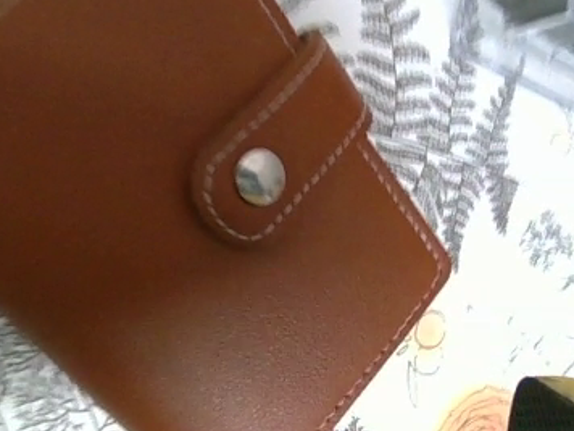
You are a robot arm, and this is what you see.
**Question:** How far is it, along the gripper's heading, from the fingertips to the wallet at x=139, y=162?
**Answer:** 1.0 inches

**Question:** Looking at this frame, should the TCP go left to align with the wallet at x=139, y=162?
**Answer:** yep

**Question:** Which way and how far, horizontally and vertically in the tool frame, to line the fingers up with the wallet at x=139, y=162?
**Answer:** 0.5 inches to the left, 1.1 inches up

